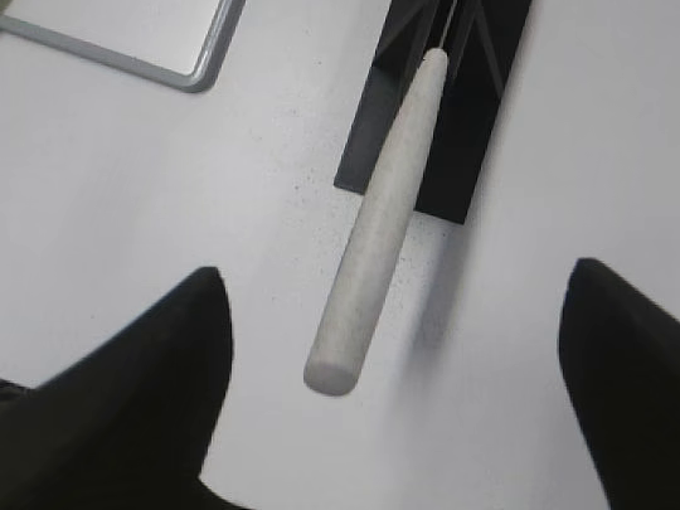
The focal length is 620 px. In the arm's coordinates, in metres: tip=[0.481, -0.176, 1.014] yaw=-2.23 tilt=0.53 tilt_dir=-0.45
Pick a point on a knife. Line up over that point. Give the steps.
Knife: pixel (373, 231)
Spot straight below the gripper: (440, 265)
Error right in the picture ≈ -0.017 m
Error up in the picture ≈ 0.017 m
Picture right, in the arm's axes = (cos(yaw), sin(yaw)) = (cos(-2.23), sin(-2.23)) = (-0.612, -0.790)
Picture up, in the arm's axes = (-sin(yaw), cos(yaw)) = (0.790, -0.612)
Move = error right × picture right + error up × picture up = -0.017 × (-0.612, -0.790) + 0.017 × (0.790, -0.612) = (0.024, 0.003) m
Goal = tip + move = (0.481, -0.176) + (0.024, 0.003) = (0.505, -0.173) m
Length of the move = √(0.024² + 0.003²) = 0.024 m
Lined up before the move (within 0.02 m)? 0.024 ≥ 0.02, so no
